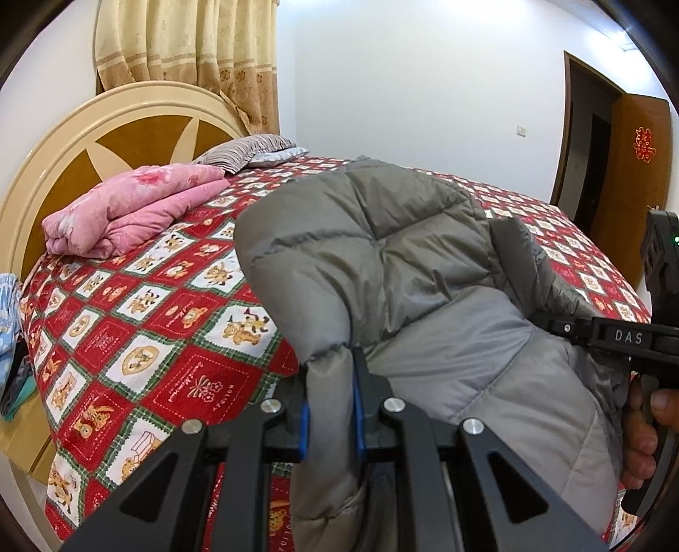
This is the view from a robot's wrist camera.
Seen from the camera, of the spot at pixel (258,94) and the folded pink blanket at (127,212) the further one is the spot at pixel (258,94).
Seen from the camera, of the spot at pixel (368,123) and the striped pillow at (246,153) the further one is the spot at pixel (368,123).
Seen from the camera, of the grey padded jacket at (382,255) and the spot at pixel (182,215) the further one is the spot at pixel (182,215).
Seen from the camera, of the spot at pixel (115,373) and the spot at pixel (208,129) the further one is the spot at pixel (208,129).
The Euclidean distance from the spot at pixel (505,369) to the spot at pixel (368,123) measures 2375 millimetres.
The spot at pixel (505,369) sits 115 millimetres from the camera.
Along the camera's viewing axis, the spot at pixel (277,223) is 139 millimetres out.
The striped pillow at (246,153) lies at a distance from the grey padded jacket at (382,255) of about 1230 millimetres.
